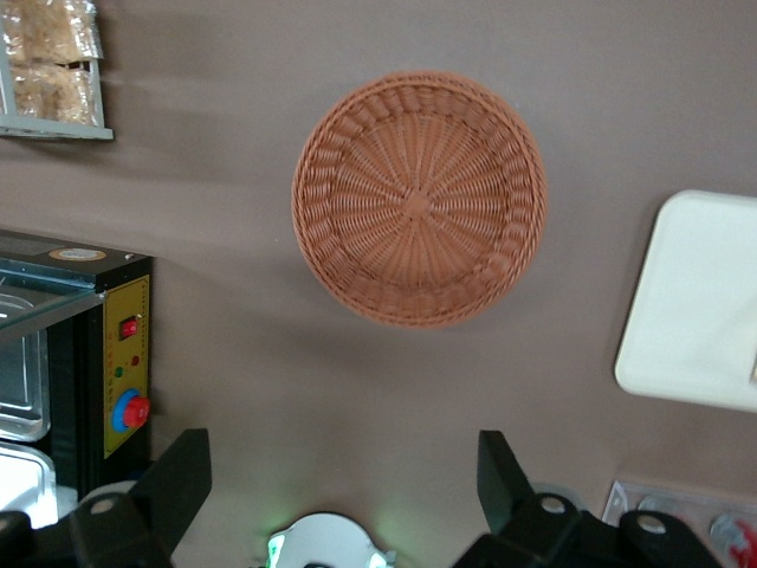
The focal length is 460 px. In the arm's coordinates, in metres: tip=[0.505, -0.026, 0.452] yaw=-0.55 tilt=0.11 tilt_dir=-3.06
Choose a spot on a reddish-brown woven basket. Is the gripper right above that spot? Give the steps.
Reddish-brown woven basket: at (419, 188)
Going straight down, the gripper lands at: (401, 252)
Gap right in the image ≈ 0.022 m
Gap up in the image ≈ 0.078 m
Image right, in the arm's axes = (cos(yaw), sin(yaw)) = (cos(-0.55), sin(-0.55)) = (0.853, -0.523)
Image up, in the arm's axes = (-sin(yaw), cos(yaw)) = (0.523, 0.853)
Move = gap right × image right + gap up × image up = 0.022 × (0.853, -0.523) + 0.078 × (0.523, 0.853) = (0.060, 0.055) m
New position = tip + move = (0.505, -0.026) + (0.060, 0.055) = (0.565, 0.029) m
Length of the move = √(0.060² + 0.055²) = 0.081 m
Lined up (within 0.02 m)? 0.081 ≥ 0.02, so no
